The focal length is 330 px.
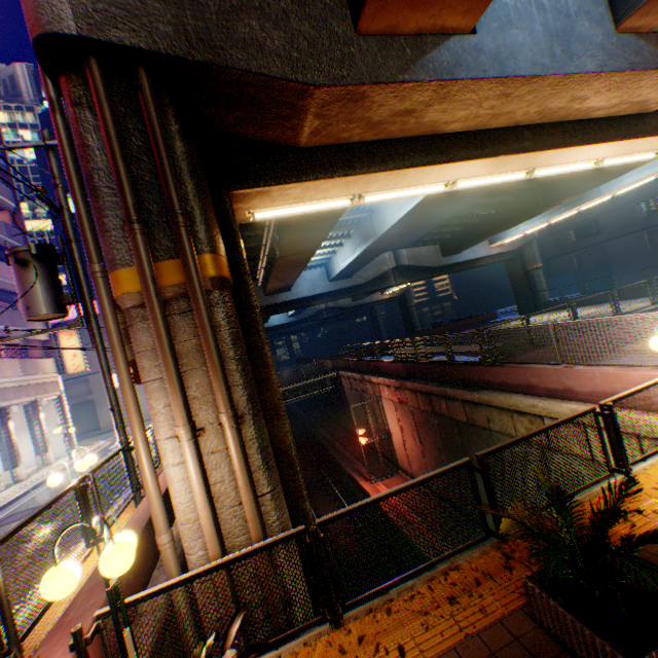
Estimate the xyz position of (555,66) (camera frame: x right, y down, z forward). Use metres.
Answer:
(4.02, -4.66, 5.83)

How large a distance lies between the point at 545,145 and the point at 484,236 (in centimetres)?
1990

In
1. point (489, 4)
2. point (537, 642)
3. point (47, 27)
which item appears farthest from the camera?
point (489, 4)

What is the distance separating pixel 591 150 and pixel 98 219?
1086cm

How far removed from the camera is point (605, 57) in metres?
6.17

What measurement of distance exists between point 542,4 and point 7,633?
11.7m

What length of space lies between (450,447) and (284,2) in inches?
605

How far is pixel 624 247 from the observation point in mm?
34812

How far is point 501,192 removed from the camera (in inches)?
826

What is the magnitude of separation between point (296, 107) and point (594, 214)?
147 ft

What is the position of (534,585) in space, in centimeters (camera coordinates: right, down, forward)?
(206, 257, 330)

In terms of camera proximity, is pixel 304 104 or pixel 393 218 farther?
pixel 393 218

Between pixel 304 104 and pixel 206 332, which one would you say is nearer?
pixel 206 332

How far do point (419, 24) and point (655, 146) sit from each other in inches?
351

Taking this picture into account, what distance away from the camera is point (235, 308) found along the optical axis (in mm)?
5113

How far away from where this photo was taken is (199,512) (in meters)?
4.12

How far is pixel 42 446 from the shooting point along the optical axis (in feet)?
68.3

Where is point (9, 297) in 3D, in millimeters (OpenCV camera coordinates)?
(-22059, -2167, 22734)

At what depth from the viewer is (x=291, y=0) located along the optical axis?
4.65 meters

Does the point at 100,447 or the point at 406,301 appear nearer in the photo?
the point at 100,447

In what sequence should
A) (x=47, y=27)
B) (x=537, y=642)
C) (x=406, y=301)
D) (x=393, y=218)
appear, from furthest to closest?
(x=406, y=301) → (x=393, y=218) → (x=47, y=27) → (x=537, y=642)

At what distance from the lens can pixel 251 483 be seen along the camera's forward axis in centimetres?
428

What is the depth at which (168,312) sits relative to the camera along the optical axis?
178 inches
